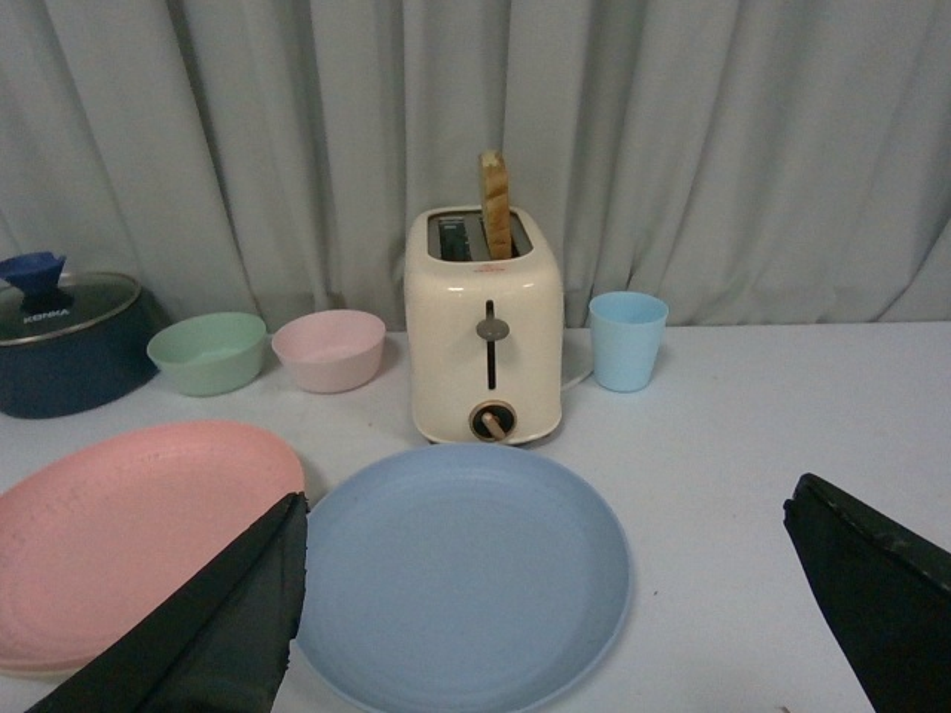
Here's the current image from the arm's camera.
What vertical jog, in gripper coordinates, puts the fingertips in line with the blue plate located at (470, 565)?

down 0.258 m

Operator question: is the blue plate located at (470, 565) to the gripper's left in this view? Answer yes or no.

yes

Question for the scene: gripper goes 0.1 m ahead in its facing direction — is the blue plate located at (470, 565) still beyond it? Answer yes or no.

yes

